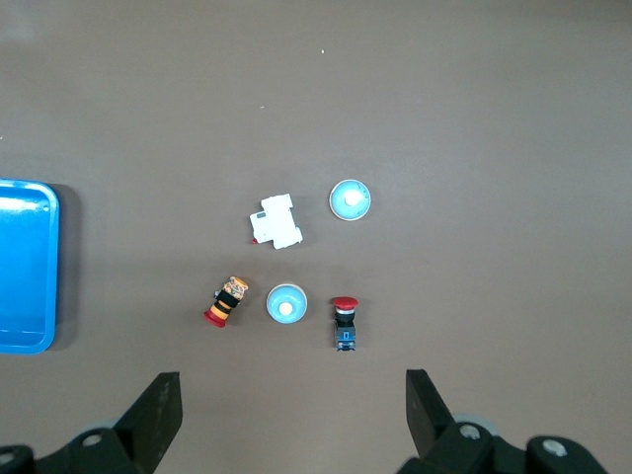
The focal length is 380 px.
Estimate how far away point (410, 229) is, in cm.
61.4
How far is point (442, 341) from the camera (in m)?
0.627
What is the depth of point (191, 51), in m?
0.586
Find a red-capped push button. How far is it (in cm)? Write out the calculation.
Location: (346, 303)
Edges: (333, 303), (357, 303)
Size in pixels = 357 - 333 = 24 px
True size ~ 3.8 cm
Depth = focal length * true size / size in pixels = 380 * 3.8 / 24 = 60.2 cm
